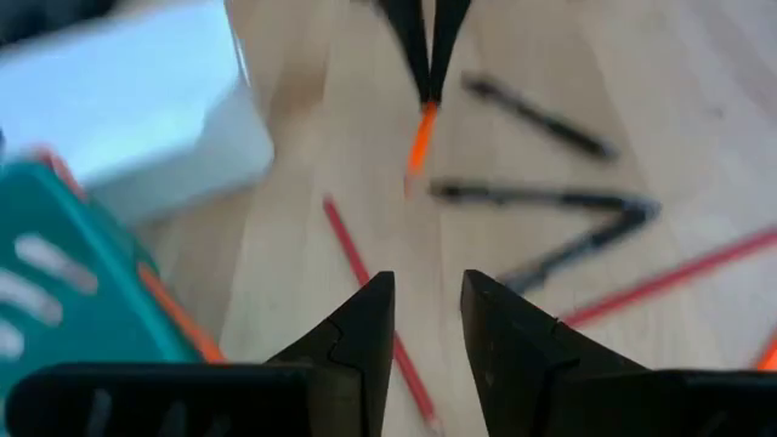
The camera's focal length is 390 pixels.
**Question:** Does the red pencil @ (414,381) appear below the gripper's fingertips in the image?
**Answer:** Yes.

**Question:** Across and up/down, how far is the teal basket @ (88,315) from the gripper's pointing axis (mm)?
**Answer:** It's 216 millimeters left and 93 millimeters down in the gripper's frame.

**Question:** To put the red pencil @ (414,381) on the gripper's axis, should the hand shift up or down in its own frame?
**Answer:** In the gripper's own frame, pointing straight at the red pencil @ (414,381) requires the gripper to move down.

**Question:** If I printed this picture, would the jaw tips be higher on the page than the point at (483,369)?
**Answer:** Yes.

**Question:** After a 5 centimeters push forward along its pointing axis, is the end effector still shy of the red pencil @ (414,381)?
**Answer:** Yes.

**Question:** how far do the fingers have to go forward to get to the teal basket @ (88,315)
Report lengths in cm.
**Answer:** 12.9 centimeters in the pointing direction.

